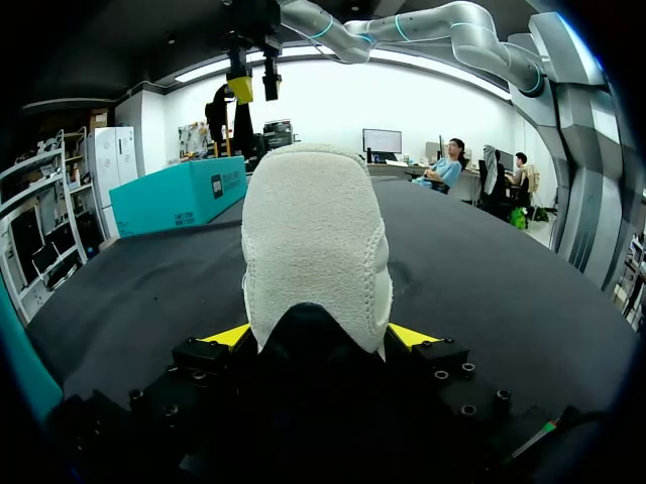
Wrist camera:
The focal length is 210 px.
Input: Give the 3D distance separating the point at <392, 204> and the point at <303, 95>.
Output: 10.0 ft
Input: Let me know the depth of the point at <420, 170>.
Output: 8.0 ft
Input: Between the point at <332, 222> and the point at <472, 118>, how much farther out is the latter?
Output: 8.4 ft
Input: If you measured from the camera, how much farther would the point at <303, 95> be than the point at <392, 204>?
Output: 6.9 ft
Input: What is the direct line distance between the point at <332, 222> and the point at <420, 170>?
Output: 9.4 ft
Input: For this image, determine the depth of the point at <446, 107>.
Output: 8.6 ft
